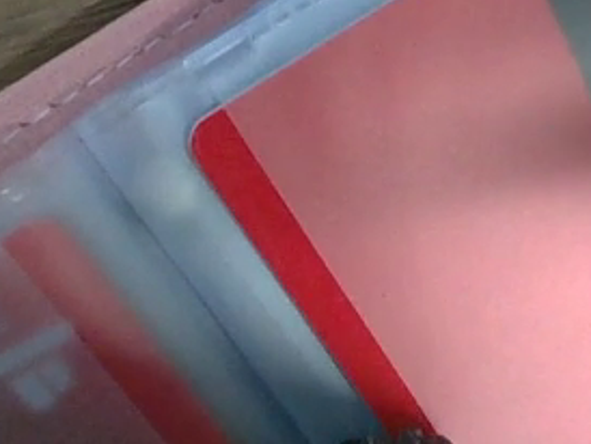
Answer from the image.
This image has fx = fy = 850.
The camera is separated from the spot at [169, 63] by 7.8 cm.
The camera depth at the spot at [240, 238] is 8.1 cm.
The spot at [102, 380] is at a depth of 8.0 cm.
The spot at [469, 337] sits 9.0 cm from the camera.
Along the camera's viewing axis, the spot at [141, 29] is 8.1 cm out.
The distance from the camera to the spot at [208, 246] is 8.0 cm.
The segment joining the spot at [240, 238] and the spot at [141, 29] has a length of 2.2 cm.
The depth of the spot at [311, 44] is 7.7 cm.
